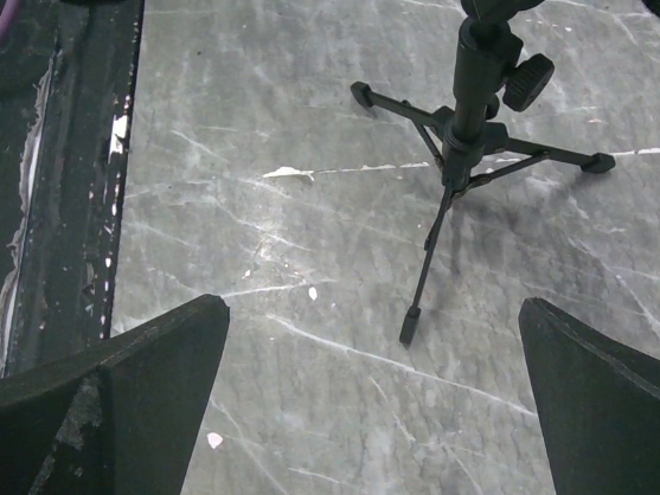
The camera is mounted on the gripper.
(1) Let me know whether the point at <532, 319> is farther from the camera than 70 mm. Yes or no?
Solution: yes
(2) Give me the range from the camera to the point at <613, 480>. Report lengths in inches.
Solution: 3.3
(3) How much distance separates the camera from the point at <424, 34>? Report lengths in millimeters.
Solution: 373
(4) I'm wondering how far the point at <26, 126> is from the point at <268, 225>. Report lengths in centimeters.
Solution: 20.0
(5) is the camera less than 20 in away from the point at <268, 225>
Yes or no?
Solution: yes
